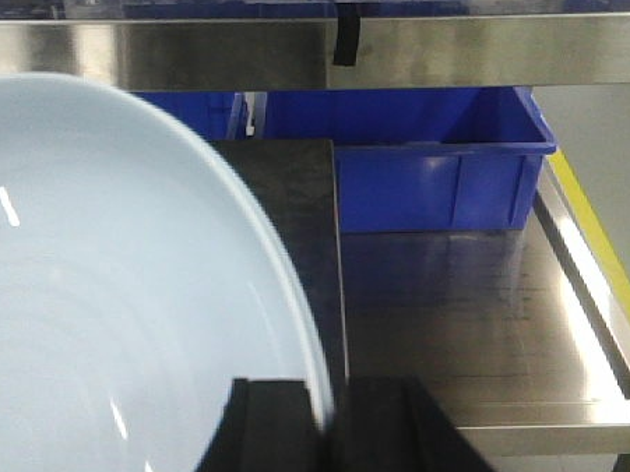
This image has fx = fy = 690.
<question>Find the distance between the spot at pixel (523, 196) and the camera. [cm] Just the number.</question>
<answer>113.1</answer>
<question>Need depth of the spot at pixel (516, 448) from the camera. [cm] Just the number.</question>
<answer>84.3</answer>
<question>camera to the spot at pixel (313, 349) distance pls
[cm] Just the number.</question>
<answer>11.8</answer>
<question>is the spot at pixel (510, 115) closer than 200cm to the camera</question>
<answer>Yes.</answer>
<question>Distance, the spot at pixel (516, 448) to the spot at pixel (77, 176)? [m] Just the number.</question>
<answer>0.786</answer>
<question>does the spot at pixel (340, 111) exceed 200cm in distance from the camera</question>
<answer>No.</answer>
